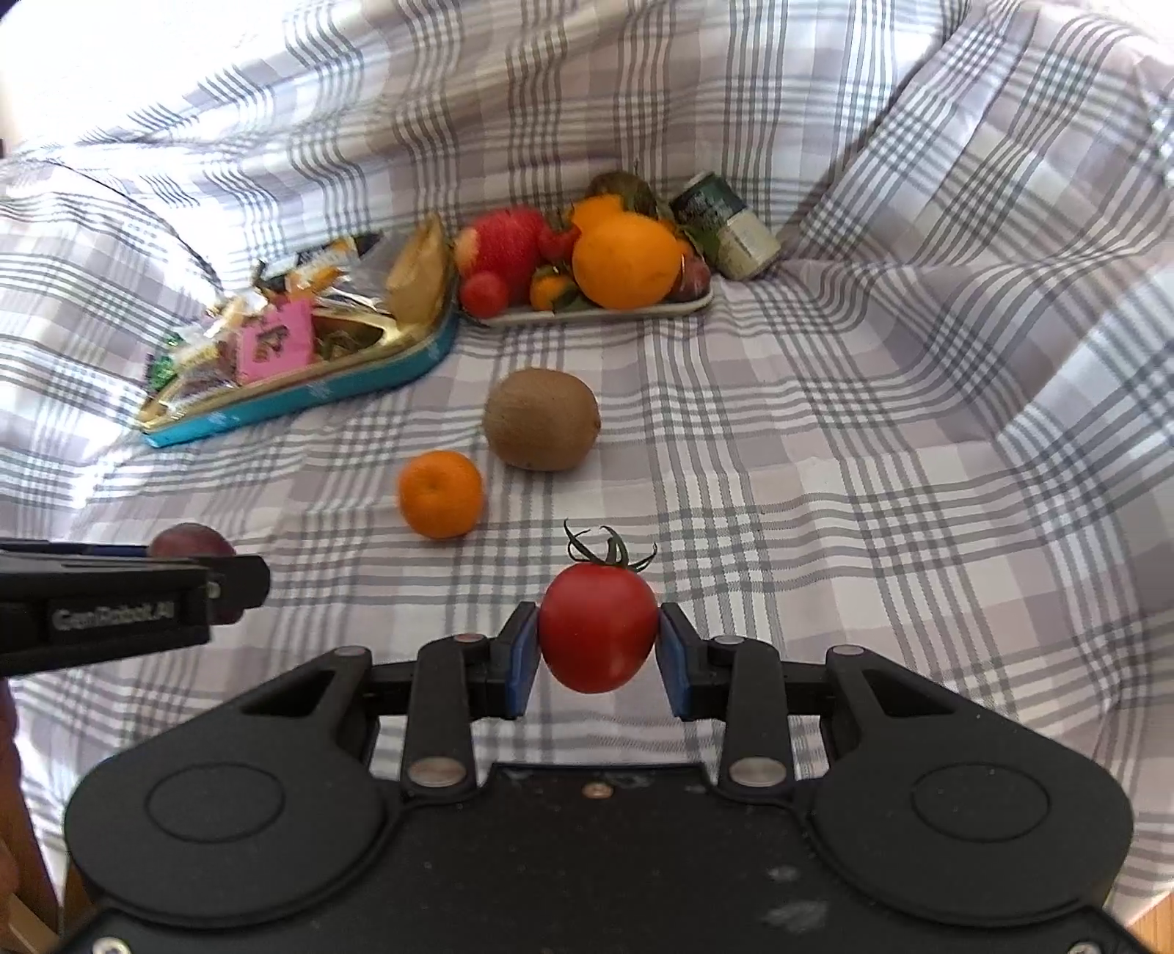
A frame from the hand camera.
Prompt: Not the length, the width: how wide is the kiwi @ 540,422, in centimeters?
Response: Approx. 5.8 centimeters

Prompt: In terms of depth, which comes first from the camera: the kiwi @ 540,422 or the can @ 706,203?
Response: The kiwi

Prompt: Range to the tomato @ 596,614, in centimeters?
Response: Approx. 12.7 centimeters

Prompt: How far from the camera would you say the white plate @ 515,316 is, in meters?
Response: Approx. 0.380 meters

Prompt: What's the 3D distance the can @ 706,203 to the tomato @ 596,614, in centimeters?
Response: Approx. 39.5 centimeters

